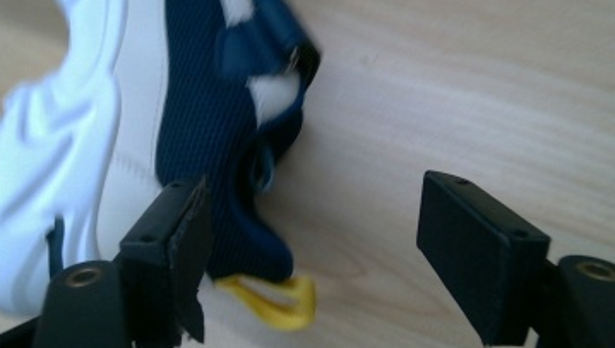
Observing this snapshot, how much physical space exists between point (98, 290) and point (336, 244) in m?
0.130

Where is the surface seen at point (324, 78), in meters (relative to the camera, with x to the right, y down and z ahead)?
(0.009, -0.051, 0.199)

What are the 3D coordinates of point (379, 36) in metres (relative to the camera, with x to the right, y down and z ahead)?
(0.039, -0.074, 0.204)

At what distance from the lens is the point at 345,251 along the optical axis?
17.9cm

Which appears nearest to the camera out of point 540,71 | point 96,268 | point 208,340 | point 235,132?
point 96,268

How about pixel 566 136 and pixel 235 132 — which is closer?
pixel 235 132

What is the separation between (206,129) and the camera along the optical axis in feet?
0.415

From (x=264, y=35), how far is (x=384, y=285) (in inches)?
4.80

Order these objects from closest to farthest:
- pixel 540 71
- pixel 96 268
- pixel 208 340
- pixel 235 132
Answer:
1. pixel 96 268
2. pixel 235 132
3. pixel 208 340
4. pixel 540 71

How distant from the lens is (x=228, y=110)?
0.137m

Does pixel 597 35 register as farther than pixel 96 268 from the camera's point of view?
Yes

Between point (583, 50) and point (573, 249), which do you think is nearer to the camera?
point (573, 249)

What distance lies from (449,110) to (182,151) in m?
0.136

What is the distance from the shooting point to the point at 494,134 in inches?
7.44

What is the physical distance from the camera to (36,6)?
218 millimetres

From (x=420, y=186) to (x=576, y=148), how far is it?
77mm

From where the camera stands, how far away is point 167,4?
0.486 feet

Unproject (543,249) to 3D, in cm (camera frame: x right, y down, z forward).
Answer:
(4.3, 1.4, 7.0)

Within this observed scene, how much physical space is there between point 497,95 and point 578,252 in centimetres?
8.2

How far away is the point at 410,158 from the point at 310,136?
0.166 feet

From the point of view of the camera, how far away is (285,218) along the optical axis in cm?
18.3

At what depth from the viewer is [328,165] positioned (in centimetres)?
18.8

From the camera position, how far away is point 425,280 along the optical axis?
174mm
